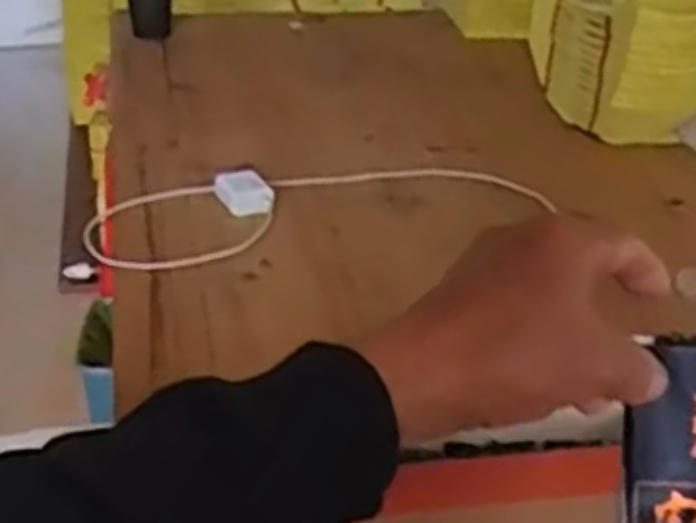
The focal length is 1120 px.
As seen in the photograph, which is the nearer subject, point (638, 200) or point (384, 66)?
point (638, 200)

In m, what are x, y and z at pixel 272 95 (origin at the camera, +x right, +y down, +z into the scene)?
(-0.110, -0.240, 1.619)

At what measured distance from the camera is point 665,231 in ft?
4.13

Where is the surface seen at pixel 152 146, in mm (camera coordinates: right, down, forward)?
(-258, -152, 1460)

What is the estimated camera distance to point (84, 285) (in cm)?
225.1

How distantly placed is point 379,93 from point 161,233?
530mm

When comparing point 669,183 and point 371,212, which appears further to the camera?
point 669,183

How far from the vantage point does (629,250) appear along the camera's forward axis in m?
0.46

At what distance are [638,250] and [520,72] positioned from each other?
1.29 metres

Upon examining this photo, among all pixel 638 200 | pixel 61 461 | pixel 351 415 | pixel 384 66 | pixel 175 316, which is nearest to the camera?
pixel 61 461

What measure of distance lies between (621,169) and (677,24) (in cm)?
18.7

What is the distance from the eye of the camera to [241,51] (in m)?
1.81

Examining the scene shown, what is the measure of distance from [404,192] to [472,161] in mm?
199

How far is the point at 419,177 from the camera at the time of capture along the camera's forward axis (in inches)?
50.82

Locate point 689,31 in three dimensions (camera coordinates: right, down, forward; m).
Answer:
(0.405, -0.273, 1.367)

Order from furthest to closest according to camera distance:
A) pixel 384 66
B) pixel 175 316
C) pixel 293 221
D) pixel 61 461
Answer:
pixel 384 66 > pixel 293 221 > pixel 175 316 > pixel 61 461

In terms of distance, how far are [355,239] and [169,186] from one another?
0.26 m

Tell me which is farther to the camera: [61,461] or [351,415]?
[351,415]

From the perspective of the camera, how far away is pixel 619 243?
0.46 meters

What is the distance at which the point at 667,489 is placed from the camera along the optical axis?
19.60 inches

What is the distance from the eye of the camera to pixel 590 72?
1.44m

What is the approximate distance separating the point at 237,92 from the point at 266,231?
1.616 feet

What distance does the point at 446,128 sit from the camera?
5.043ft
